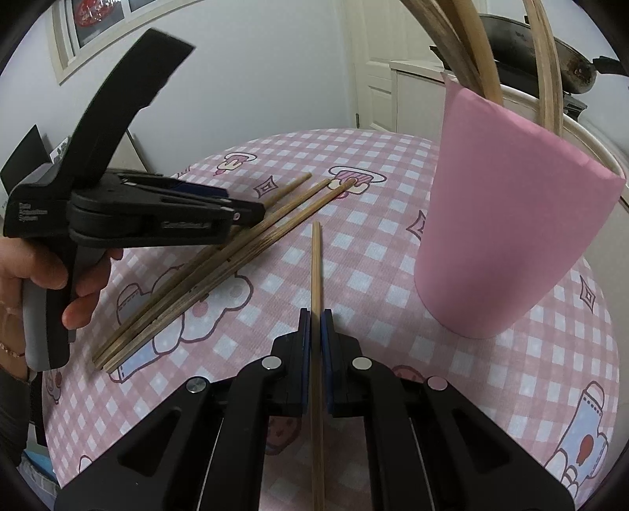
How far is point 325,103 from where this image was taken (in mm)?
1354

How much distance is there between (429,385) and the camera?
63 mm

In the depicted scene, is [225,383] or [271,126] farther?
[271,126]

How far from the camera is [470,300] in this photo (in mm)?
88

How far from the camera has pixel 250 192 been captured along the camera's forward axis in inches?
8.45

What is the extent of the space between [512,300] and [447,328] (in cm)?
4.5

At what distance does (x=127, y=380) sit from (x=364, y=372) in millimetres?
156

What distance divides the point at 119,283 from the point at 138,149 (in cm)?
140.2

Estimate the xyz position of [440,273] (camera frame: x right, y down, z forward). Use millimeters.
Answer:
(57, 8, 100)

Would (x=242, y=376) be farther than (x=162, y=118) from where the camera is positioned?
No

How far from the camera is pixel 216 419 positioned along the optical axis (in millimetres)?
62

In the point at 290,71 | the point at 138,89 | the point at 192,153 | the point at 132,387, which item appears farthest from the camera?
the point at 192,153

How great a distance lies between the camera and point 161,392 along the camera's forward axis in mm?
108

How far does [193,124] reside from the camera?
1.135 metres

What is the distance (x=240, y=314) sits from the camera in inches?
5.40

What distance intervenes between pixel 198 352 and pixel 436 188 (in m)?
0.149

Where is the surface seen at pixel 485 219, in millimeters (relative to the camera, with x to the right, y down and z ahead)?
(54, -12, 62)
